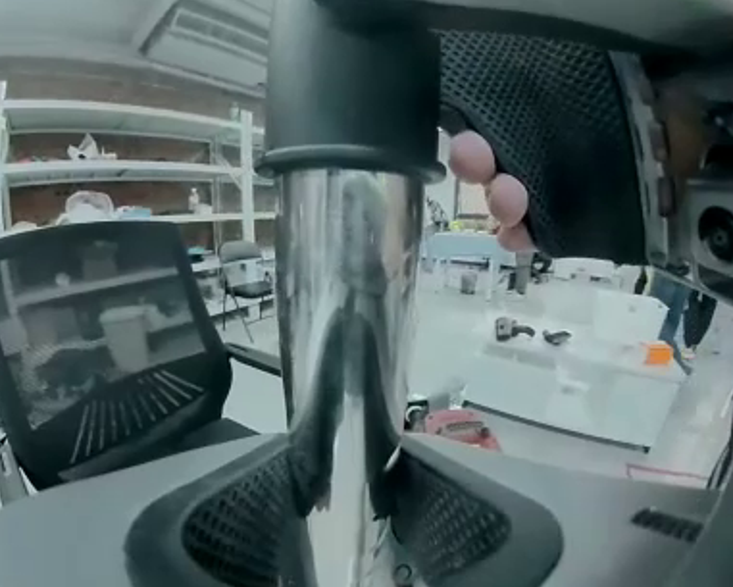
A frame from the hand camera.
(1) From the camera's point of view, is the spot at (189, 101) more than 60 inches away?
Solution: Yes
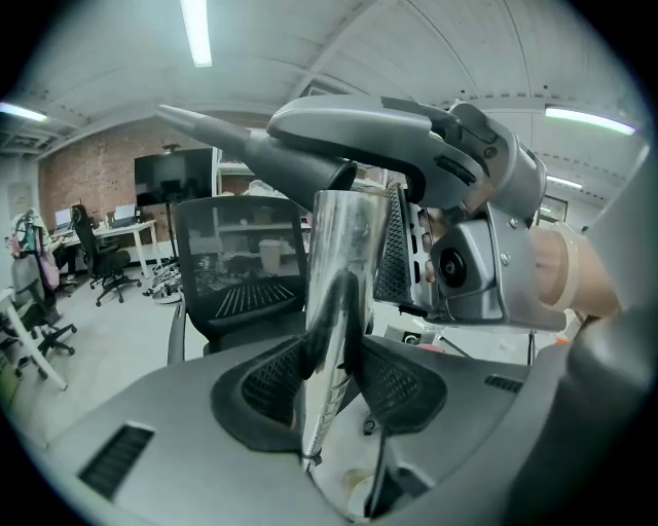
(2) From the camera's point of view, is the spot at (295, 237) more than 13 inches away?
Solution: Yes
